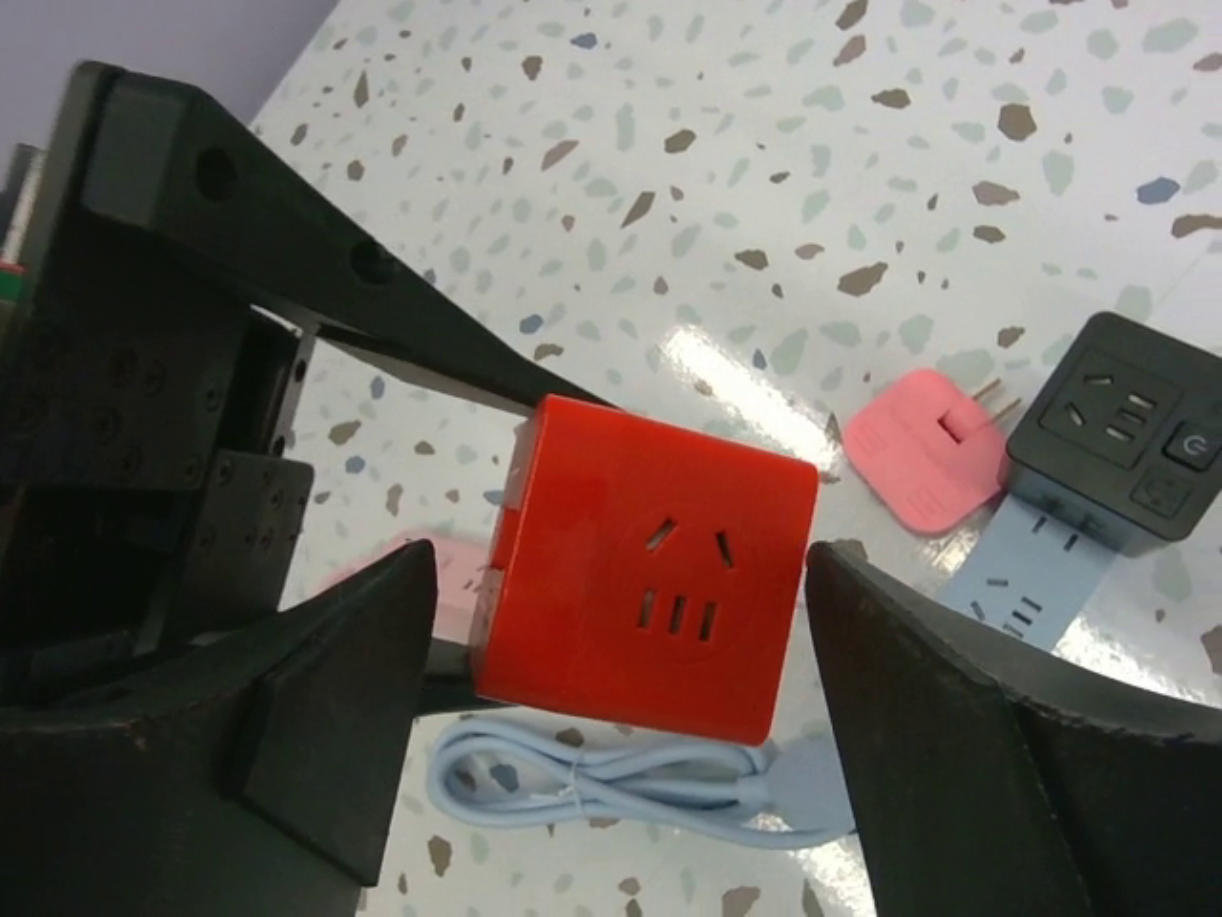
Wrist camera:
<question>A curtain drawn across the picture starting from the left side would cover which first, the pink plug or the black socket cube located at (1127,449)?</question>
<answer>the pink plug</answer>
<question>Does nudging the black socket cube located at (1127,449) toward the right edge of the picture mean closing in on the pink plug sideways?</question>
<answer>no</answer>
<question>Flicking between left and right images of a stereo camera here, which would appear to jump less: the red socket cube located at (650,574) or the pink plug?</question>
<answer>the pink plug</answer>
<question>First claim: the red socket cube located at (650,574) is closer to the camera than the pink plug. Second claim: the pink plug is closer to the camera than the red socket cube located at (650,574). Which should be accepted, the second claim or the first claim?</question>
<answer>the first claim</answer>
